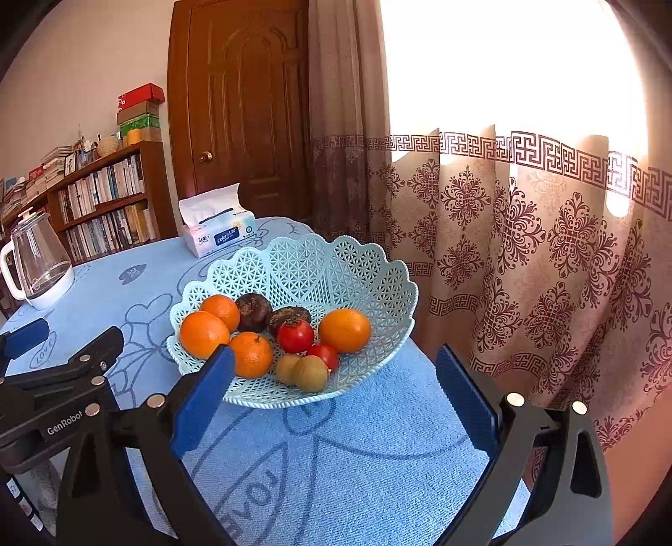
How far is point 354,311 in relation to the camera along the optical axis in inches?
8.33

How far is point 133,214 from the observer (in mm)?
1019

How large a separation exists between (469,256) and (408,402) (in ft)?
1.66

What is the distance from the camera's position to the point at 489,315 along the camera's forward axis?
0.38 m

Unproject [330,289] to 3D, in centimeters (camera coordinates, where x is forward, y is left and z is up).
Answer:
(28.7, 0.3, -1.5)

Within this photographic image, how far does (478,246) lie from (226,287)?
555mm

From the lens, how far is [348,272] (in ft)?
0.93

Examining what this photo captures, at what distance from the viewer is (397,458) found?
0.13m

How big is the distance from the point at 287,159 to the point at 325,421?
4.481 ft

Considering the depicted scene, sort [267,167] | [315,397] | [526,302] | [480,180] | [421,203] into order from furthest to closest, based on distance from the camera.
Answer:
[267,167], [421,203], [480,180], [526,302], [315,397]

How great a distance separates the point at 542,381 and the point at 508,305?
0.18 m

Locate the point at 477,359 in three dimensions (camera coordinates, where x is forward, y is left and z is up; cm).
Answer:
(41.8, -27.3, -16.1)

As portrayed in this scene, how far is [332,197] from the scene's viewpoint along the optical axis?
1.04 m

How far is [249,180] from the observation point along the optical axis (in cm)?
128.9

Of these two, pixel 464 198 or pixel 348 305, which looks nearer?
pixel 348 305

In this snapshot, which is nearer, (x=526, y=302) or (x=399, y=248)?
(x=526, y=302)

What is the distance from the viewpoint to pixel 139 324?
0.822ft
